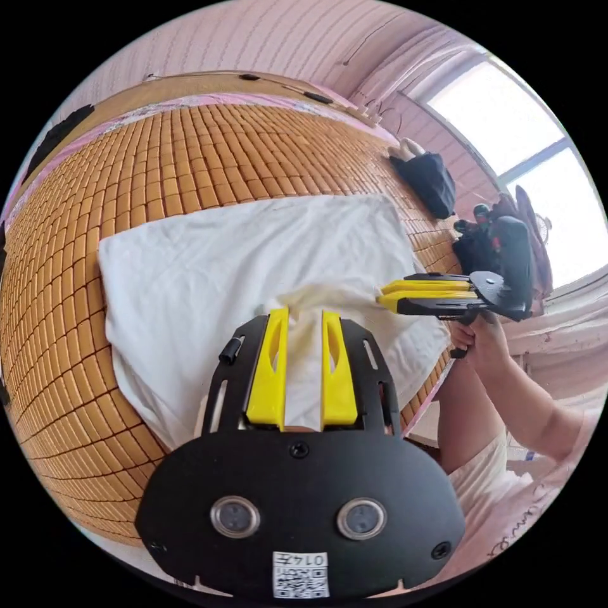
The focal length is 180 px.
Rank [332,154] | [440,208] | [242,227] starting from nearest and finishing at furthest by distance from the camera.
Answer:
[242,227] < [332,154] < [440,208]

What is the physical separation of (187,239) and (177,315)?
92 mm

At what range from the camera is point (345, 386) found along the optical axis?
0.072 m

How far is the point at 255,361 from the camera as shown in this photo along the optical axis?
0.266 feet

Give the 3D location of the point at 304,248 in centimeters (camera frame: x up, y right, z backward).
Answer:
(8.3, -0.1, -23.1)

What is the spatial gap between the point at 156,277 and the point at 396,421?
0.229m

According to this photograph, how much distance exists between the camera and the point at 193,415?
13.3 centimetres

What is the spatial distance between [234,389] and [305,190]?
12.40 inches

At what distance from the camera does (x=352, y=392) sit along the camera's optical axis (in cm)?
6.9

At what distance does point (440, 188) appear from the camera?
42.0cm

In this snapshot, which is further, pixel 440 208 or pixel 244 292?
pixel 440 208

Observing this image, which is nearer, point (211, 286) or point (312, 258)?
point (211, 286)

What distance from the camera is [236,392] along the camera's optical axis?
67 mm

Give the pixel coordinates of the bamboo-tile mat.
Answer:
(190,152)

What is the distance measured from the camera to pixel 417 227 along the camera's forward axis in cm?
40.4

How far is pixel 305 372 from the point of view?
0.609 ft

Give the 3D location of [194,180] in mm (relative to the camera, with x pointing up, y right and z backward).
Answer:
(195, -167, -194)

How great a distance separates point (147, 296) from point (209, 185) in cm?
18.1
